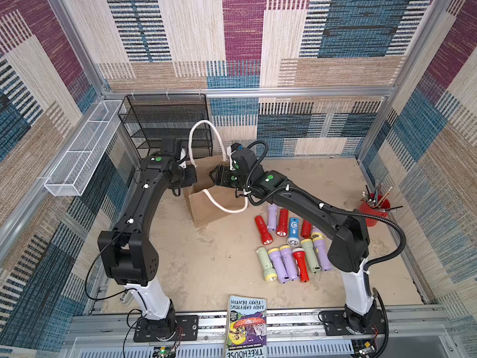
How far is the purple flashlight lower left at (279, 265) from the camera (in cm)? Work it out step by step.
Actual span ≈ 12.8 cm
Edges: (272, 248), (286, 282)
Apparent span = √((286 − 272)² + (282 − 248)²) = 37 px
Focal length ≈ 230 px
Distance from the camera = focal length × actual span / apparent span = 230 × 12.8 / 37 = 79.6 cm
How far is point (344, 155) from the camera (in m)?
1.273
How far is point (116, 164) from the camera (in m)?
1.074
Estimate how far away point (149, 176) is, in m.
0.573
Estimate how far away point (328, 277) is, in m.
0.852
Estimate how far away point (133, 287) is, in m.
0.521
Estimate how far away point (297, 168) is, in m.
1.196
